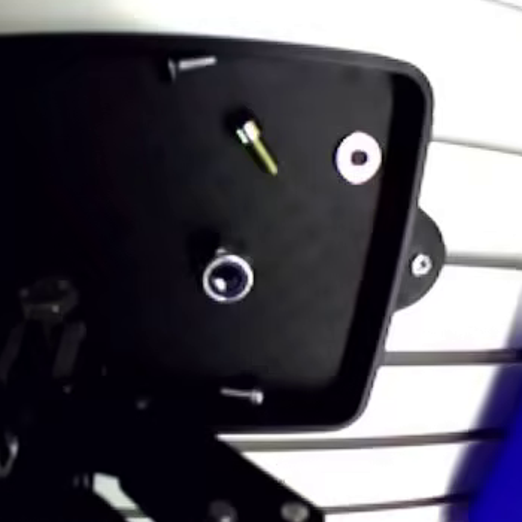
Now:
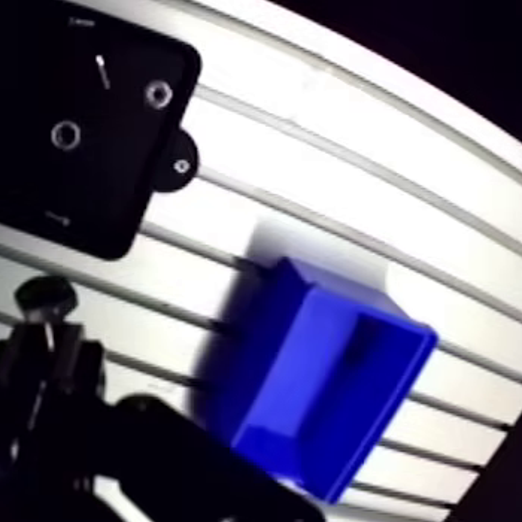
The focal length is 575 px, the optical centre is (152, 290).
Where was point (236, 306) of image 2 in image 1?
[499, 405]
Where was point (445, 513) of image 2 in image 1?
out of view
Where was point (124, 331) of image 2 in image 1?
[356, 477]
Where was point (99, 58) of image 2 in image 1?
[248, 127]
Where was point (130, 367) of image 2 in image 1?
[368, 510]
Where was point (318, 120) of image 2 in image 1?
out of view
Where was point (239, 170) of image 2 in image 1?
[494, 236]
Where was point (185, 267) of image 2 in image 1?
[433, 386]
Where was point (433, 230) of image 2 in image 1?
out of view
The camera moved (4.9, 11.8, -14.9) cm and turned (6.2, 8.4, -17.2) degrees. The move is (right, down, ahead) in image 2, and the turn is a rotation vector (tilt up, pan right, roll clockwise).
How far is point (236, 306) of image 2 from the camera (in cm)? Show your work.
Same point in image 1: (499, 405)
Lens distortion: too large to triangulate
Depth by eye ≈ 40.6 cm
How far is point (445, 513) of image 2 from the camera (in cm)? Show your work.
Same point in image 1: out of view, so can't triangulate
Depth by eye ≈ 49.2 cm
